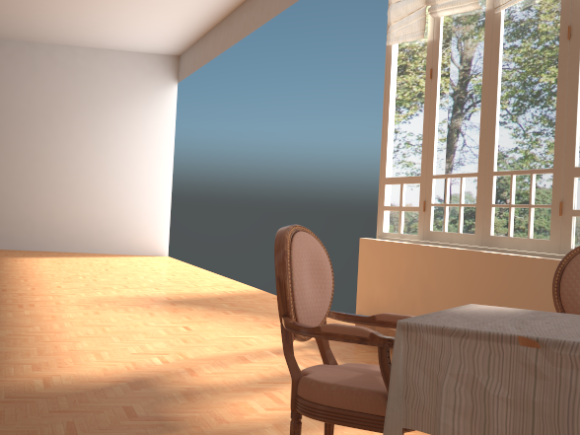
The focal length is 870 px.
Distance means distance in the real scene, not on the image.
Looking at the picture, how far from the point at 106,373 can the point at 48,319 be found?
2.30m

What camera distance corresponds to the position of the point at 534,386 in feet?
7.85

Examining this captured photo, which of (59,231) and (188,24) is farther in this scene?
(59,231)

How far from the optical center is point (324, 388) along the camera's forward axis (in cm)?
285

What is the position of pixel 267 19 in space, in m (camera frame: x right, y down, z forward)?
(-0.29, -2.58, 11.32)

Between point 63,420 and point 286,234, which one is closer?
point 286,234

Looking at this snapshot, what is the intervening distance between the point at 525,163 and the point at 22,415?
3.31 m

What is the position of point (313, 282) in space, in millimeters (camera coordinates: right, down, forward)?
(81, 232, 3150)

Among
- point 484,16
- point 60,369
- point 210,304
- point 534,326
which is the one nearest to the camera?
point 534,326

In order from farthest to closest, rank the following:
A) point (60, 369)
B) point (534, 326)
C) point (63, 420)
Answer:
point (60, 369), point (63, 420), point (534, 326)

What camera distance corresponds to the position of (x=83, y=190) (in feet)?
54.8

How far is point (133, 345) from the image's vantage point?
19.7 ft

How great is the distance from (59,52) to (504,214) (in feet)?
41.7

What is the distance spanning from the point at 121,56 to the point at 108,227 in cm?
336

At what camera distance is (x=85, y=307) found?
8033 millimetres

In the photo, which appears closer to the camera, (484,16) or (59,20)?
(484,16)

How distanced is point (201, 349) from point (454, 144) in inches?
90.3

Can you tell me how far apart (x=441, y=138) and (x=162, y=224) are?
11.3 m

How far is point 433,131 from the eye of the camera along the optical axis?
260 inches

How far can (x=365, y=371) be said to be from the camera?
3111 millimetres

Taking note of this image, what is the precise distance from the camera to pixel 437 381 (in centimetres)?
250

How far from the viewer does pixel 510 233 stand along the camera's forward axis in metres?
5.57

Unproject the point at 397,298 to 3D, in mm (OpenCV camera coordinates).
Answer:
(800, 608, 6702)
